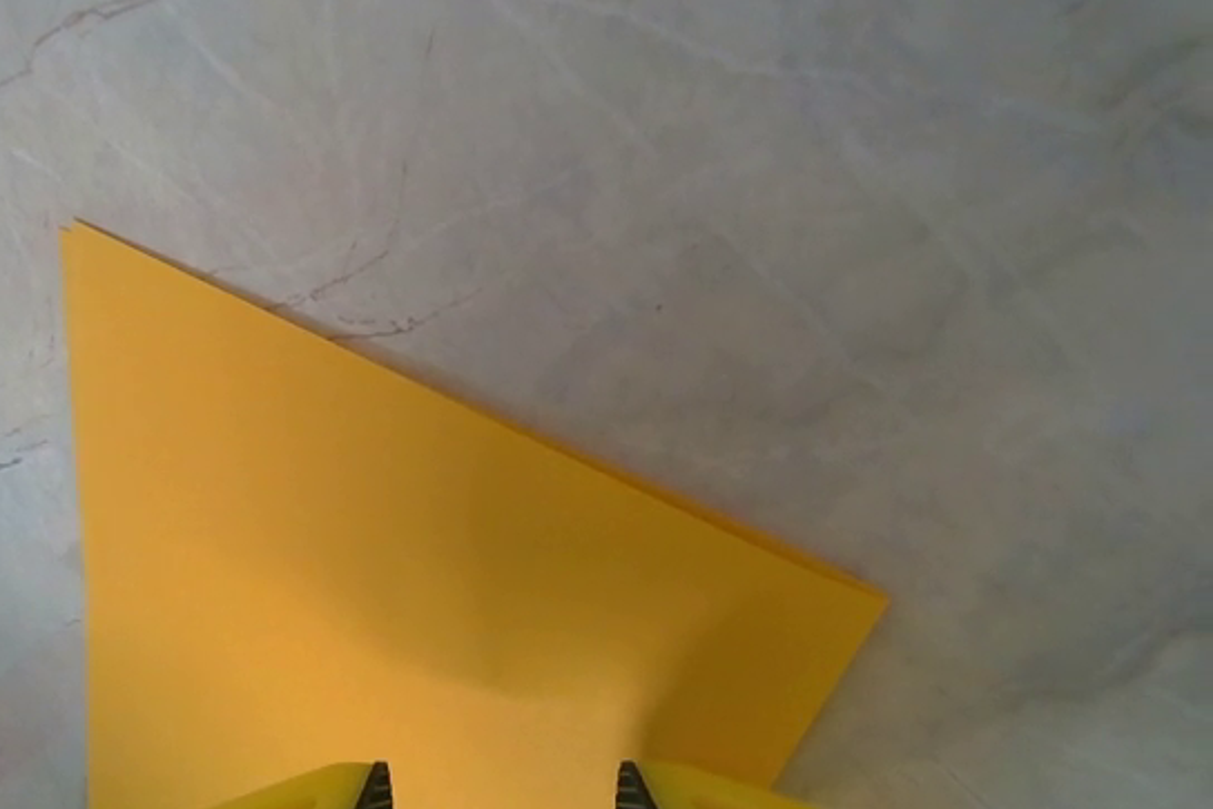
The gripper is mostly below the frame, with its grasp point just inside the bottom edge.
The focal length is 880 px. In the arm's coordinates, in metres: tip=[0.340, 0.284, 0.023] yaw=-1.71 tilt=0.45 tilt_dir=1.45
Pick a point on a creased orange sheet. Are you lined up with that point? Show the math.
Creased orange sheet: at (344, 567)
Spot straight below the gripper: (545, 735)
Gap right in the image ≈ -0.027 m
Gap up in the image ≈ 0.016 m
Image right, in the arm's axes = (cos(yaw), sin(yaw)) = (cos(-1.71), sin(-1.71)) = (-0.139, -0.990)
Image up, in the arm's axes = (-sin(yaw), cos(yaw)) = (0.990, -0.139)
Move = gap right × image right + gap up × image up = -0.027 × (-0.139, -0.990) + 0.016 × (0.990, -0.139) = (0.020, 0.025) m
New position = tip + move = (0.340, 0.284) + (0.020, 0.025) = (0.360, 0.309) m
Distance to move = √(0.020² + 0.025²) = 0.032 m
Lined up (within 0.02 m)? 0.032 ≥ 0.02, so no
